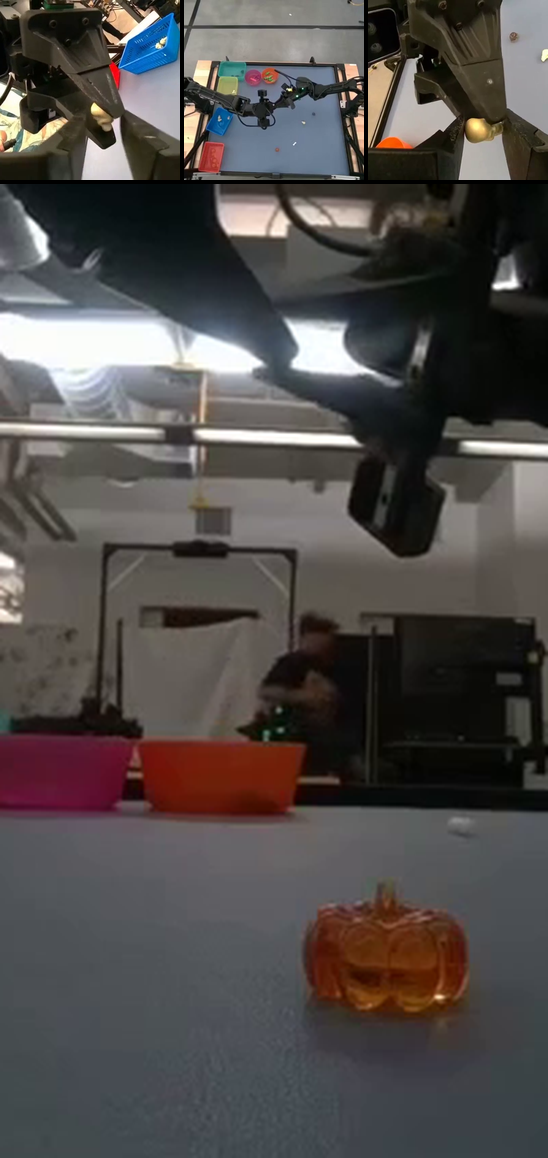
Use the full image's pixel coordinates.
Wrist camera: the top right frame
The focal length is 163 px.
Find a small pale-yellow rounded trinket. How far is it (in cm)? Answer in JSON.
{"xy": [477, 130], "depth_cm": 9.6}
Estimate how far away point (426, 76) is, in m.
0.14
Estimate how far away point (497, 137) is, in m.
0.29
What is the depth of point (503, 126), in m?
0.10
